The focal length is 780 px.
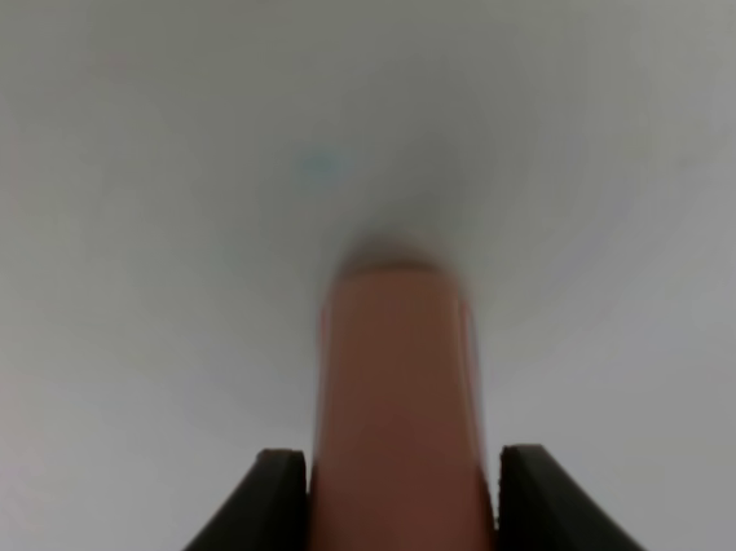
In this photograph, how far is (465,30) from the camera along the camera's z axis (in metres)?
0.12

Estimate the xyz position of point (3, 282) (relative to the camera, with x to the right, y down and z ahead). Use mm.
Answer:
(-65, 1, 141)

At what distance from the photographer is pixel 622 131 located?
13.1 cm

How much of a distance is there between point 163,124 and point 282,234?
2.7 centimetres

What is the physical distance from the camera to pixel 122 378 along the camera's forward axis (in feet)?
0.50

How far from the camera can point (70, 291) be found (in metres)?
0.14

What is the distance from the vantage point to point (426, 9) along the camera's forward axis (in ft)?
0.40

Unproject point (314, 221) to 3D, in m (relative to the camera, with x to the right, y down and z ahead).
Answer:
(-0.009, -0.009, 0.138)

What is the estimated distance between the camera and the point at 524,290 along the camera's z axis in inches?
5.77

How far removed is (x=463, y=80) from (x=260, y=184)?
3.8 cm

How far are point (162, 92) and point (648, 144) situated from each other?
0.08 meters

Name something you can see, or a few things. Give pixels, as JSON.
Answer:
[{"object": "pink bottle", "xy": [402, 422]}]

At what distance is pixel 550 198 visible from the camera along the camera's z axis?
137 millimetres

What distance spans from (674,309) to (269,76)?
87mm

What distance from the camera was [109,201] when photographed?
0.13 meters
